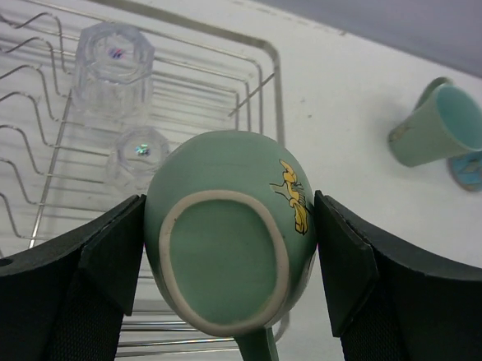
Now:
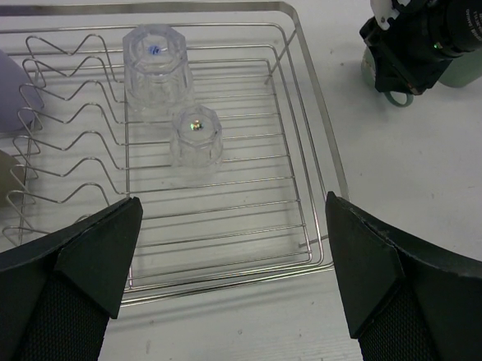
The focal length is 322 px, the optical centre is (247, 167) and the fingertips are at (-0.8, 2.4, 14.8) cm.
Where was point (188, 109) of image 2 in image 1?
[138, 130]
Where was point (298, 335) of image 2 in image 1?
out of view
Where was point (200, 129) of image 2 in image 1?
[145, 155]
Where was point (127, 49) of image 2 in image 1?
[84, 44]
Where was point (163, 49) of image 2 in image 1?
[126, 55]
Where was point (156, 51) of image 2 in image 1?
[118, 55]
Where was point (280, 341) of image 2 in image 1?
out of view
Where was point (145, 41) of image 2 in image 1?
[108, 39]
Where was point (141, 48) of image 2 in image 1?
[103, 44]
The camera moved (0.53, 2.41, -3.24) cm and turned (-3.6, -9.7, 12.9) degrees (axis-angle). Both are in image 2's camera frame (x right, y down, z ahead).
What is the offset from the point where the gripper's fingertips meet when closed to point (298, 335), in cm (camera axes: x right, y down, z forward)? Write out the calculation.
In image 1: out of view, so can't triangulate
Depth ≈ 34.2 cm
Right of the camera ≈ 5.4 cm
Down from the camera ≈ 18.1 cm
Offset = (right, down, depth) - fingertips = (5.4, 18.1, 34.2) - (-0.8, 2.4, 14.8) = (6.2, 15.7, 19.4) cm
If I closed now, would that point be between the fingertips? no
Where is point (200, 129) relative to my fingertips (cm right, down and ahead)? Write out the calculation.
In image 1: (145, 155)
Lens distortion: small
Corrected for the turn = (145, 155) rotated by (3.6, 9.7, -12.9) degrees = (200, 152)
Shift in y = 152 - 129 = 23 px
Pixels from centre = 152 - 167 = -15 px
Depth = (focal length · move down - pixels from centre · move ahead) / shift = (322 · 2.41 - (-15) · (-3.24)) / 23 = (776.02 - 48.6) / 23 = 727.42 / 23 = 31.6 cm
Right of the camera = (x - centre x) · depth / focal length = (200 - 247) · 31.6 / 322 = -4.6 cm
Down from the camera = (y - centre y) · depth / focal length = (129 - 167) · 31.6 / 322 = -3.7 cm
Offset = (right, down, depth) - fingertips = (-4.6, -3.7, 31.6) - (-0.8, 2.4, 14.8) = (-3.8, -6.1, 16.8) cm
If I closed now, would that point be between the fingertips? no
